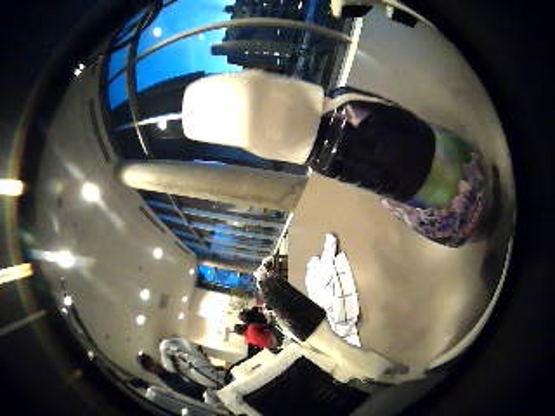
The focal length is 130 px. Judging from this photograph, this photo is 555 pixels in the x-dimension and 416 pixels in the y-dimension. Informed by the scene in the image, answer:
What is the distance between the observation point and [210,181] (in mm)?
1673

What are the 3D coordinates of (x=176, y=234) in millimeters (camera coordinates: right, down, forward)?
(-4159, 1247, 4467)

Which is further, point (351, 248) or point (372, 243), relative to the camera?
point (351, 248)

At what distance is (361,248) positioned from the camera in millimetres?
250

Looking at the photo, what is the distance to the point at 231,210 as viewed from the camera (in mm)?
3525

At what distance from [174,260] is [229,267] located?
2546 millimetres

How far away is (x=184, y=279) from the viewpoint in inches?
177.97

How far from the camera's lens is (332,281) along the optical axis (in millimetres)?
286

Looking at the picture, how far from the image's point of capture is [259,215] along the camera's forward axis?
365.4 cm

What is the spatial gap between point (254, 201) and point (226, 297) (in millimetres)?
5965

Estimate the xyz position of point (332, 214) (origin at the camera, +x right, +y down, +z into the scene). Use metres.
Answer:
(0.182, 0.031, 0.415)

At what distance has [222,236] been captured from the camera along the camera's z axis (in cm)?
456.0

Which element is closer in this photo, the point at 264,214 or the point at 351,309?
the point at 351,309

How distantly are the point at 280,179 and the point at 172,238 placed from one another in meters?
4.96

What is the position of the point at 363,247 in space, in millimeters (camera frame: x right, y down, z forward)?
(188, 93, 246)

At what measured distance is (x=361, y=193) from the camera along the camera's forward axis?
28.2 cm

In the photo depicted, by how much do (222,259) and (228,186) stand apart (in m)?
5.51

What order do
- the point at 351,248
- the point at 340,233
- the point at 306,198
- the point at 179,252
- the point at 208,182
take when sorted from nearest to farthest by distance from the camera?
the point at 351,248 < the point at 340,233 < the point at 306,198 < the point at 208,182 < the point at 179,252

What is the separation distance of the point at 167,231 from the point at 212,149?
335.8 centimetres

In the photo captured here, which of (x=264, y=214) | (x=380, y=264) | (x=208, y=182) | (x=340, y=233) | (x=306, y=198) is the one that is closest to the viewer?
(x=380, y=264)

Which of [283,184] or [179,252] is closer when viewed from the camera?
[283,184]

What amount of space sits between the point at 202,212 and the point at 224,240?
162.0 centimetres

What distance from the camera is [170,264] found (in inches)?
149.45
